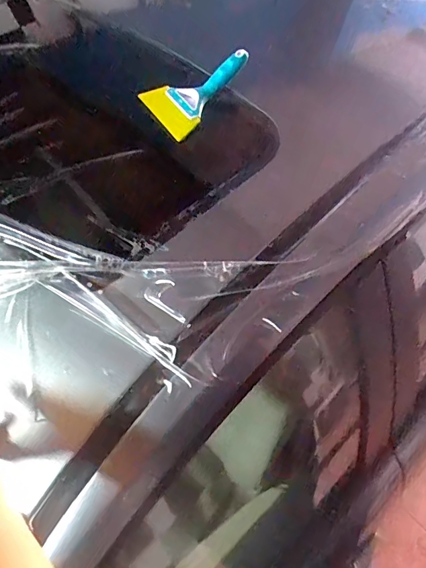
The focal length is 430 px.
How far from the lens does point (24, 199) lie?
0.629 m

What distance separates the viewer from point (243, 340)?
510 mm

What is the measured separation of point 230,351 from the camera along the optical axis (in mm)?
504

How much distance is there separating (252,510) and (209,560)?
0.495ft

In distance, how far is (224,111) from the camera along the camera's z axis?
2.235 feet

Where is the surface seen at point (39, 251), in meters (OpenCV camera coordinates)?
(-0.231, -0.043, 0.571)

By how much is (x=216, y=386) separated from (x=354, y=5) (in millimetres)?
1475

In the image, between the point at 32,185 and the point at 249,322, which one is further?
the point at 32,185

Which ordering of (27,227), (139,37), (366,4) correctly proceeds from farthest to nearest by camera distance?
(366,4) > (139,37) > (27,227)

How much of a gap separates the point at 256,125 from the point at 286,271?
0.281 m

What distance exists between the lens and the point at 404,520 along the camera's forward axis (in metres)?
1.726

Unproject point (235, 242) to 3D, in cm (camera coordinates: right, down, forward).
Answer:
(6.9, -12.8, 130.8)

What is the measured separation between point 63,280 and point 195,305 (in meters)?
0.172

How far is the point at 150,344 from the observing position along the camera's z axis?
0.503 m

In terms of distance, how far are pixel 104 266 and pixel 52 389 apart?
161 millimetres

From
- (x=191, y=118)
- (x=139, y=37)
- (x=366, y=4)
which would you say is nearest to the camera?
(x=191, y=118)

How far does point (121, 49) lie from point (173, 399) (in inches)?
26.44

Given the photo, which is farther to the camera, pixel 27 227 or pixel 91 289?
pixel 27 227

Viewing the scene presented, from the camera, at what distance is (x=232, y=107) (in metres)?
0.682

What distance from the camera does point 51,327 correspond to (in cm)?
51.9

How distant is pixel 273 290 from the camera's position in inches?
20.63

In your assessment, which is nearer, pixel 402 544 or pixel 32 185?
pixel 32 185

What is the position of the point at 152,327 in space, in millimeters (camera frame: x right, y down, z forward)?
(-73, 53, 516)
